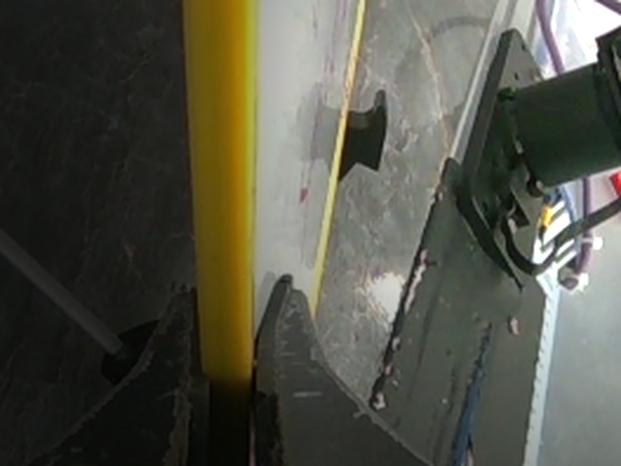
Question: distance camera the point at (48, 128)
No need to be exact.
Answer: 0.26 m

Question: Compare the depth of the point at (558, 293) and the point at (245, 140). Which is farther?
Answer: The point at (558, 293)

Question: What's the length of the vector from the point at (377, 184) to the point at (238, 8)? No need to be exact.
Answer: 0.35 m

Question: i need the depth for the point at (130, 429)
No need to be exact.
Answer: 0.09 m

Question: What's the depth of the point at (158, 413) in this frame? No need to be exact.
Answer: 0.09 m

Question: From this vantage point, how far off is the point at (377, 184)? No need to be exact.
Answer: 0.42 m

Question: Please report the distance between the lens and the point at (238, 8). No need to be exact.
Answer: 0.07 m

